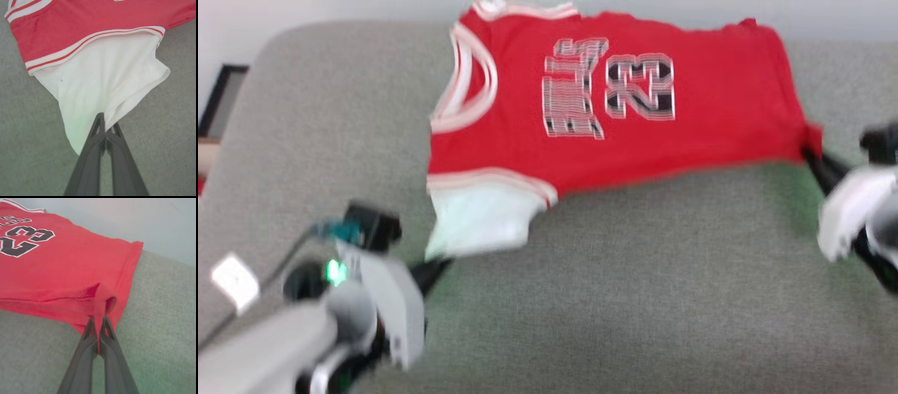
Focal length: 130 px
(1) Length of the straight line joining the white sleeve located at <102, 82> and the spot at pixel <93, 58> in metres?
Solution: 0.03
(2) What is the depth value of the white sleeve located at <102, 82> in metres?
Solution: 0.14
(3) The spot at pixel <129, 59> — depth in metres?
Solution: 0.15
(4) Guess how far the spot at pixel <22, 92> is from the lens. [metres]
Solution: 0.17
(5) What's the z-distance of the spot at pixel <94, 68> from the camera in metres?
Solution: 0.15
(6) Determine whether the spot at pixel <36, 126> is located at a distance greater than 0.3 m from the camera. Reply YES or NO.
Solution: NO
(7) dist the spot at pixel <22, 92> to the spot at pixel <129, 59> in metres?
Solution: 0.14
